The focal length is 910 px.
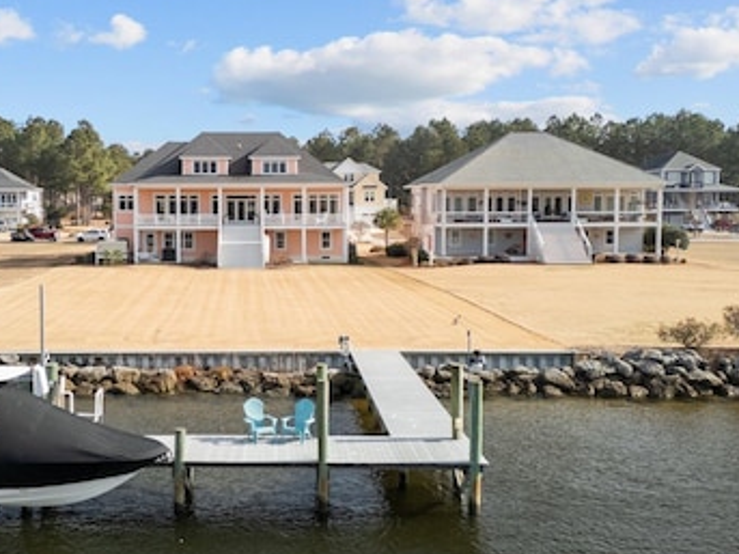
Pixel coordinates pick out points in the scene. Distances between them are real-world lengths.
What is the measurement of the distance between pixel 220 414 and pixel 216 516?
626 cm

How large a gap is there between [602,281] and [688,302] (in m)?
8.26

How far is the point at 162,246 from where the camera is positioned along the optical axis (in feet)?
177

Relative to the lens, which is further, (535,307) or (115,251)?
(115,251)

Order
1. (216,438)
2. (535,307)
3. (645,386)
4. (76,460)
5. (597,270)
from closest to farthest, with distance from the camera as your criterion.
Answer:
(76,460) → (216,438) → (645,386) → (535,307) → (597,270)

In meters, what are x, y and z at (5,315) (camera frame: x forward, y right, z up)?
(30.25, -12.61, -1.35)

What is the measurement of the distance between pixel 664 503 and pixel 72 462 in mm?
10090

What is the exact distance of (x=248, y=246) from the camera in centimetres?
5119

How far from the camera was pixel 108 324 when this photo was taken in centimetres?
2930

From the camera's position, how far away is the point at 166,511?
49.4ft

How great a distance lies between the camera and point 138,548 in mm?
13510

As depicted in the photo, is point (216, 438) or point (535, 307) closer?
point (216, 438)

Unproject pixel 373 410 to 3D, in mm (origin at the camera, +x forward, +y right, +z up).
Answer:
(21190, 71, -3083)

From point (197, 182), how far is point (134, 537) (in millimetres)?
41228

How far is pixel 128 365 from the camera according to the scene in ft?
78.6

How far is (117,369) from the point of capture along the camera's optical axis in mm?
23349

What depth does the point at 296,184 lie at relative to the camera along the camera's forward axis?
53.6 m

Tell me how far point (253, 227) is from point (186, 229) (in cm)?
410

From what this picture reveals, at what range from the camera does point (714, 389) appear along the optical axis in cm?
2482

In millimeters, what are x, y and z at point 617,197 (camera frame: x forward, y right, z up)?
(57151, 14628, 4768)

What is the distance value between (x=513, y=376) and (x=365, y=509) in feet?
32.4

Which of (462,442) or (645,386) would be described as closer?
(462,442)

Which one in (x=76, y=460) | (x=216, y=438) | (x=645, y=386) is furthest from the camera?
(x=645, y=386)
